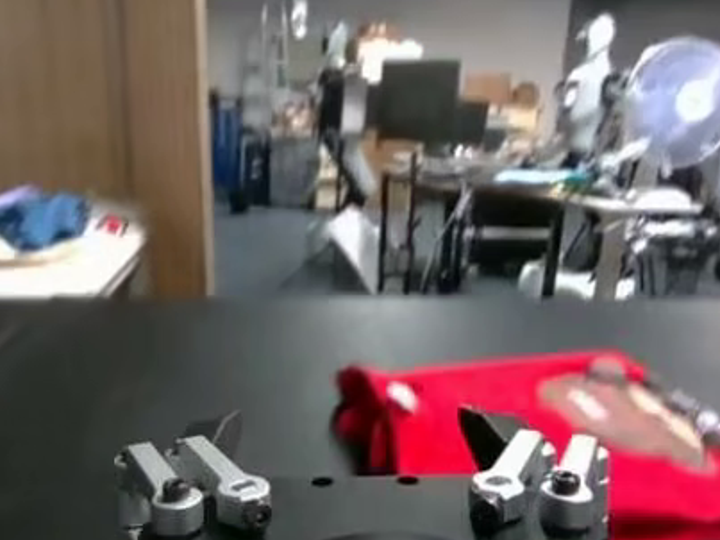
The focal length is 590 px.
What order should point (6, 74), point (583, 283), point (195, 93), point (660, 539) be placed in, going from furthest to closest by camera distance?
point (583, 283) > point (6, 74) > point (195, 93) > point (660, 539)

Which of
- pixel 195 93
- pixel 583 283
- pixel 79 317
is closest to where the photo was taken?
pixel 79 317

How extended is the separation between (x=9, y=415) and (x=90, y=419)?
6.1 centimetres

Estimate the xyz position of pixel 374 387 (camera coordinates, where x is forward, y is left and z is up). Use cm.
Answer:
(40.9, -0.9, -8.2)

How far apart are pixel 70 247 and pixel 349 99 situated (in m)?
2.40

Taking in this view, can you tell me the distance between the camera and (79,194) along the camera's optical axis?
139.2 centimetres

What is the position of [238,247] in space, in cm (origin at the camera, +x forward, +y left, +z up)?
(444.9, 93.3, 16.9)

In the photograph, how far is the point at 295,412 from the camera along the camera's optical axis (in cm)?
45.6

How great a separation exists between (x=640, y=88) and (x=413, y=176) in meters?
1.01

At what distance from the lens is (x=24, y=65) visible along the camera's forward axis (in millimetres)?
1279

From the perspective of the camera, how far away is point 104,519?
31.9cm

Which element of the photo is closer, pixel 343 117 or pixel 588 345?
pixel 588 345

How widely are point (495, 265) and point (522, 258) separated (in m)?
0.19

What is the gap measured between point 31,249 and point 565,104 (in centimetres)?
266.8

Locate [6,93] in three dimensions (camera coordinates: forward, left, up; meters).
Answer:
(1.283, 0.798, 0.396)

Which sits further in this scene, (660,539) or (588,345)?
(588,345)

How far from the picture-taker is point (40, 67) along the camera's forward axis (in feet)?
4.24

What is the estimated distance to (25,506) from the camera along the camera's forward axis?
0.32 meters

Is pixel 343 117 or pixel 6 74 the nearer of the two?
pixel 6 74

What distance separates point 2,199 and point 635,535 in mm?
987

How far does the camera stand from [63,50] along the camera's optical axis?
1299mm

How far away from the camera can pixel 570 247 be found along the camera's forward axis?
337.6cm

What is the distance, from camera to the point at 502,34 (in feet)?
21.46
